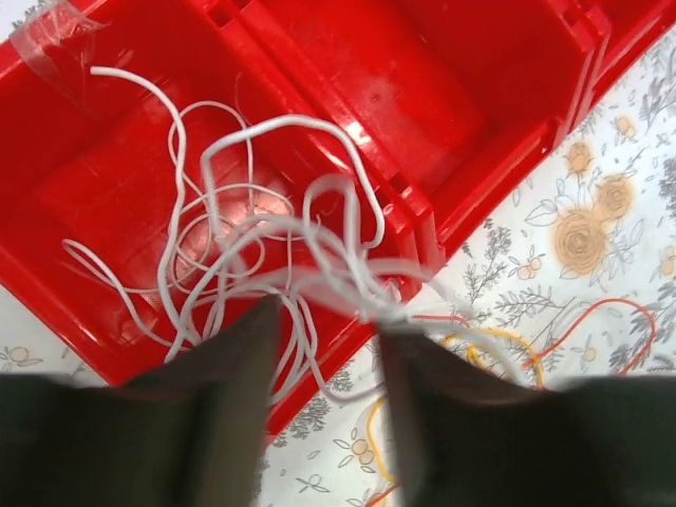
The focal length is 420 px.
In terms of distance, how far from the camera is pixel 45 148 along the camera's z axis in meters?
0.172

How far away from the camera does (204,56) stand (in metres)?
0.169

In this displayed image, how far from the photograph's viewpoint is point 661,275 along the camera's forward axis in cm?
29.2

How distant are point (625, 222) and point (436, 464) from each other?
0.974 feet

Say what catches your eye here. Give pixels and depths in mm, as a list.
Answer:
- red plastic compartmented tray (445, 115): 248 mm

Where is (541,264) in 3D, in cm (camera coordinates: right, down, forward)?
(13.9, 0.5, 27.0)

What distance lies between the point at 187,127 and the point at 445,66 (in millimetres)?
154

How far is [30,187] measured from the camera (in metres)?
0.183

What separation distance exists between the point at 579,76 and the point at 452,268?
11.9cm

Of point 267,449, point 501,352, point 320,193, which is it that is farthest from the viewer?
point 501,352

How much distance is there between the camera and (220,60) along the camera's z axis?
0.162 metres

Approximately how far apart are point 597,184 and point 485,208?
0.395 feet

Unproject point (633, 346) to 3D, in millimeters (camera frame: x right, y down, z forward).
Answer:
(213, 63, 287)

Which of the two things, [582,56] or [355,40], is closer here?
[582,56]

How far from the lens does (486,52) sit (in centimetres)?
21.9

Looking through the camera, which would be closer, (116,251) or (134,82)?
(134,82)

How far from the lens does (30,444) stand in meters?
0.031

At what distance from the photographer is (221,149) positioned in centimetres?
21.4
